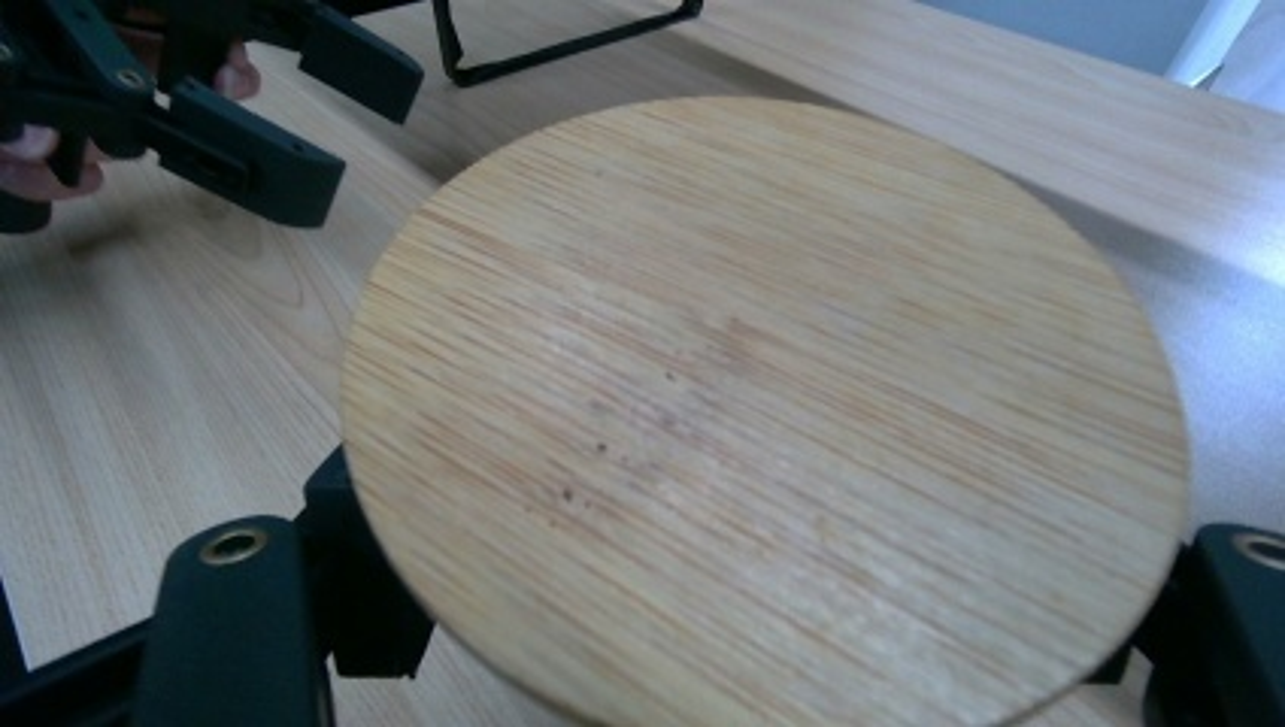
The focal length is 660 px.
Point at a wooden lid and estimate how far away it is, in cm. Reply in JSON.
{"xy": [765, 440], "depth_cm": 6.2}
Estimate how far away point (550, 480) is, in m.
0.060
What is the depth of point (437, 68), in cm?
38.9
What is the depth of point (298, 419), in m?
0.205
